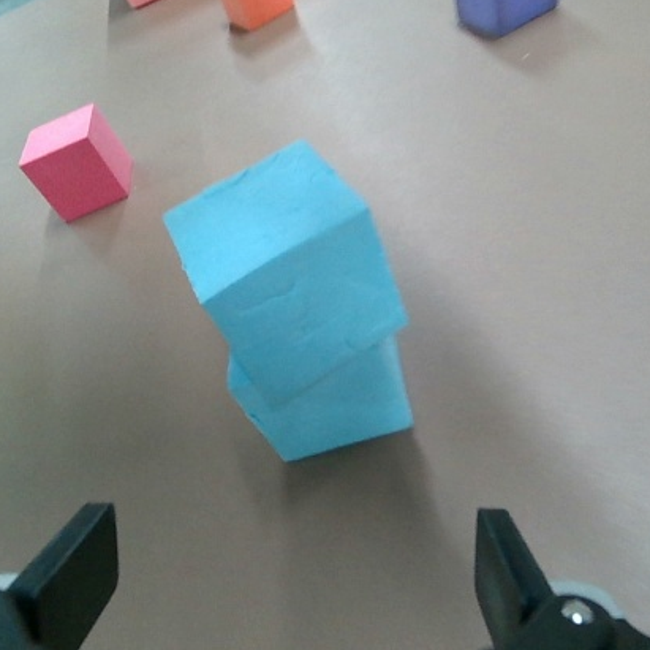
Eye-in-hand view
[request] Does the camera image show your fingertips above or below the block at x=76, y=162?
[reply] Below.
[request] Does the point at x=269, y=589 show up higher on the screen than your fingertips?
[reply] No.
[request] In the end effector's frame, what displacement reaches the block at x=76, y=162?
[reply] Left by 19.3 cm, up by 12.9 cm, forward by 32.8 cm.
